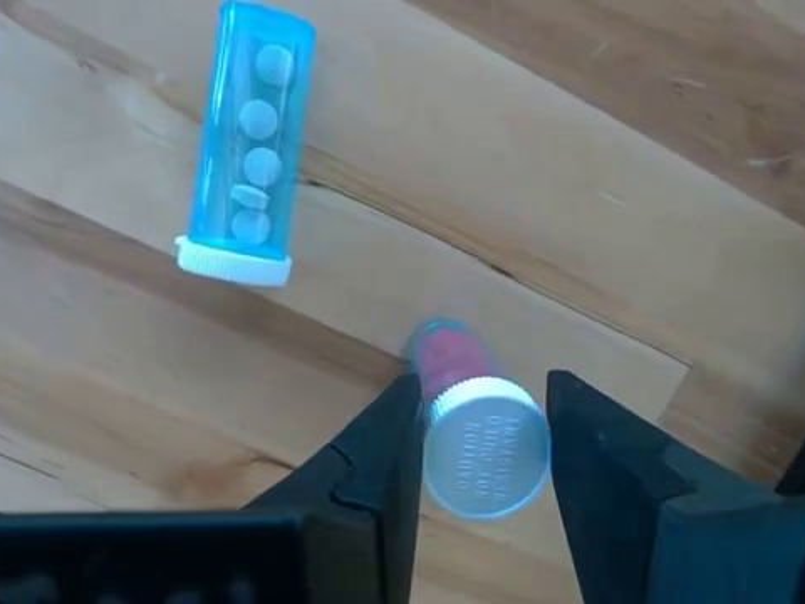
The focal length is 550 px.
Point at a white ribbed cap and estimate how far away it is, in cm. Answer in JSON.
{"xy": [488, 435], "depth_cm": 9.8}
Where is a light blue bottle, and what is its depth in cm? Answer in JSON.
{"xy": [235, 242], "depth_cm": 13.9}
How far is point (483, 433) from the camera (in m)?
0.097
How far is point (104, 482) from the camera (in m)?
0.163
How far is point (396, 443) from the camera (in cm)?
7.4
